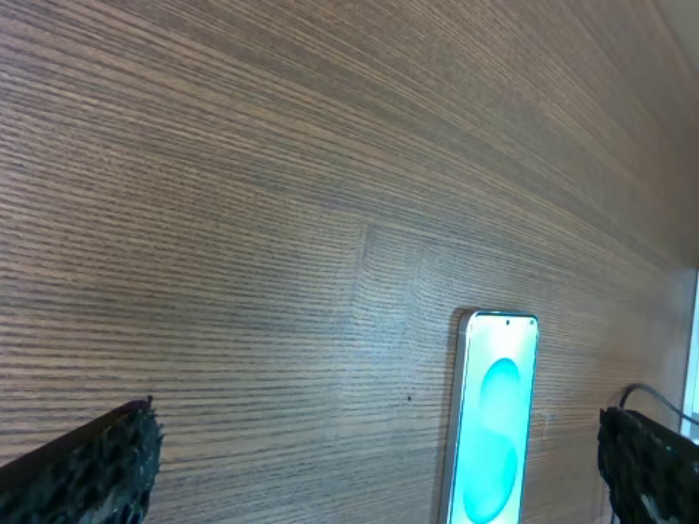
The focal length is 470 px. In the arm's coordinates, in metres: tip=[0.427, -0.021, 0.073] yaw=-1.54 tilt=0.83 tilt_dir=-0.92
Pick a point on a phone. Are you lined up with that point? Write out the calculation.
Phone: pixel (498, 334)
Where the gripper would land if it went straight down: (212, 357)
Offset right in the picture ~ 0.160 m
Offset up in the picture ~ -0.007 m (measured in the arm's xy plane; from this camera angle, the point appears above the landing spot)
Picture right, in the arm's axes = (cos(yaw), sin(yaw)) = (cos(-1.54), sin(-1.54)) = (0.031, -1.000)
Picture up, in the arm's axes = (-sin(yaw), cos(yaw)) = (1.000, 0.031)
Move = offset right * picture right + offset up * picture up = 0.160 * (0.031, -1.000) + (-0.007) * (1.000, 0.031) = (-0.002, -0.160) m
Target = tip + move = (0.427, -0.021) + (-0.002, -0.160) = (0.425, -0.181) m
Distance to move = sqrt((-0.002)**2 + (-0.160)**2) = 0.160 m
Lined up (within 0.02 m)? 0.160 >= 0.02, so no
